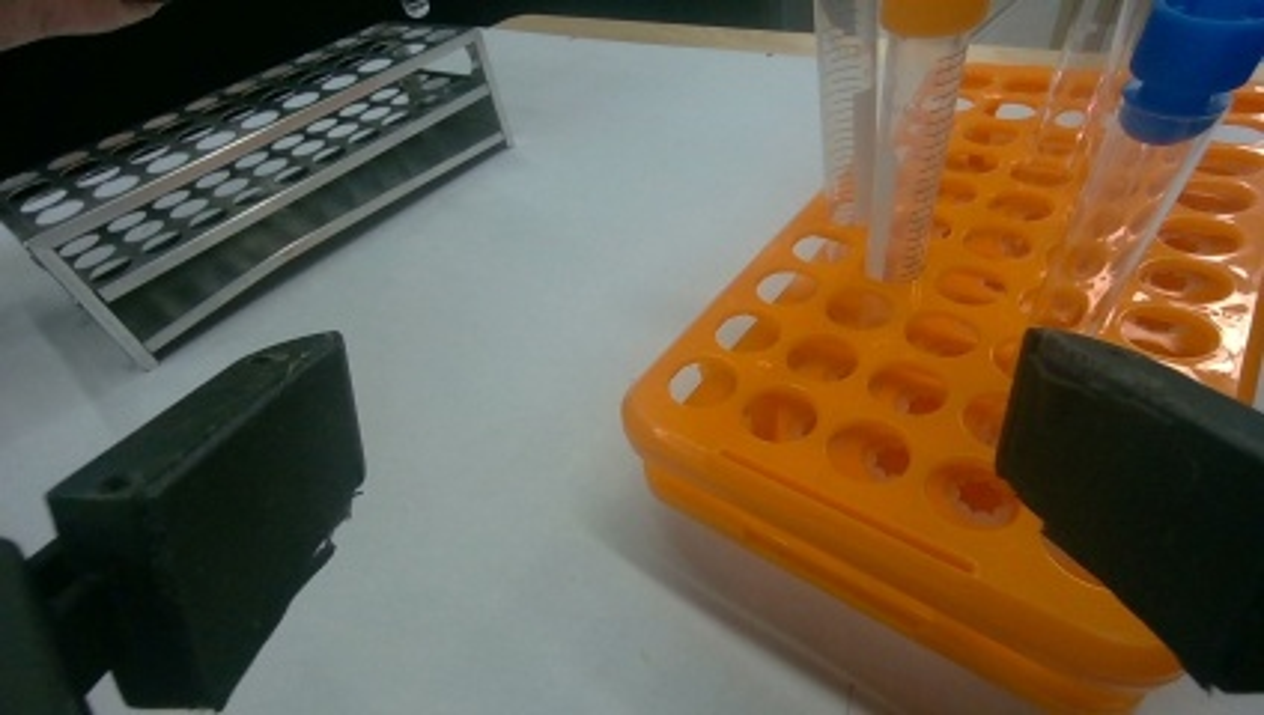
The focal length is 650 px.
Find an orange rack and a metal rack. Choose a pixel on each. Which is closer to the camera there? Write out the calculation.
Orange rack: pixel (815, 412), depth: about 15.6 cm
Metal rack: pixel (159, 218), depth: about 31.8 cm
Depths: 15.6 < 31.8
Closer to the camera: orange rack
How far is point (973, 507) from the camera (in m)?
0.14
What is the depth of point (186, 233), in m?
0.30
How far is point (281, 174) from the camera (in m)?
0.34
